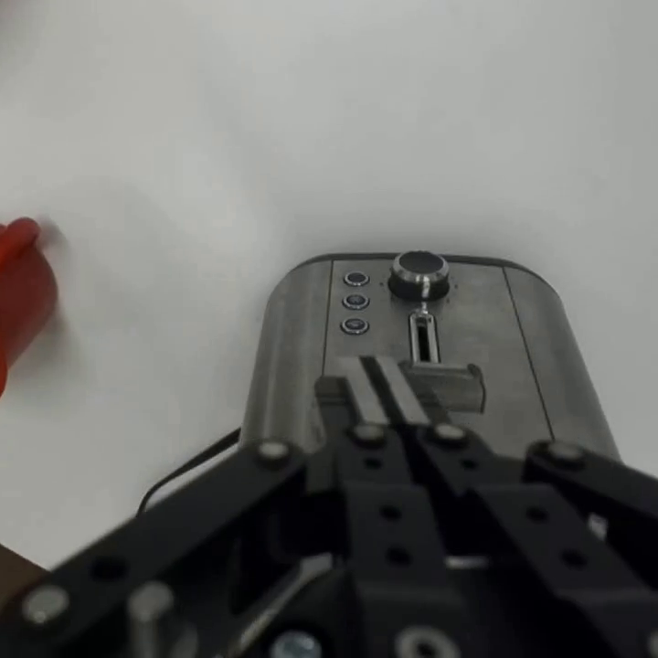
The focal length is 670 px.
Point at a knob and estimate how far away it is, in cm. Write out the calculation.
Pixel: (418, 284)
Opposite edges: (390, 276), (447, 276)
Size in pixels = 447 - 390 = 57 px
True size ≈ 2.5 cm
Distance = focal length * true size / size in pixels = 670 * 2.5 / 57 = 29.4 cm
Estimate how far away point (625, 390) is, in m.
0.371
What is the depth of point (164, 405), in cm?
43.9
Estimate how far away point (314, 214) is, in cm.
35.1
